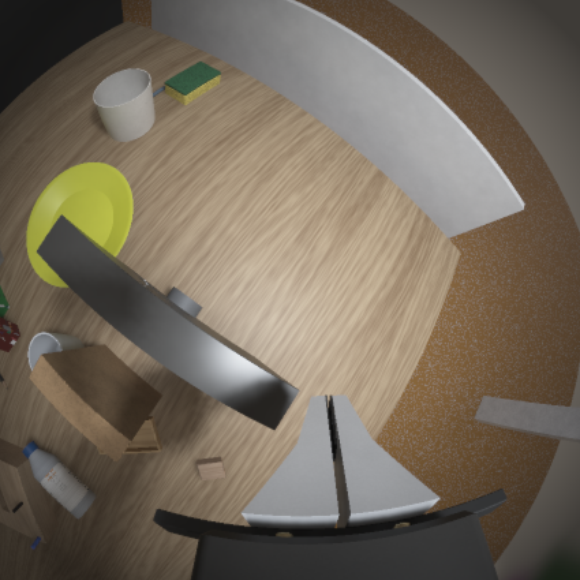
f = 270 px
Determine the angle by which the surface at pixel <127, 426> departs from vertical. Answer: around 0°
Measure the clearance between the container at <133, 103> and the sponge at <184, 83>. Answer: around 41 millimetres
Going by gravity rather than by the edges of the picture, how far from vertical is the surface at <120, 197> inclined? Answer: around 61°
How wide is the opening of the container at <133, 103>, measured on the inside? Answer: around 89 millimetres
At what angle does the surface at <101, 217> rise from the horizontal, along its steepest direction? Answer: around 0°
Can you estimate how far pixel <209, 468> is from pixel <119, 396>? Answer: around 170 millimetres
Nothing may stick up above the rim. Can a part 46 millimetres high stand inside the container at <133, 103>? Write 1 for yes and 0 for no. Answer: 1
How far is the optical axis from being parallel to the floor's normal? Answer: around 18°
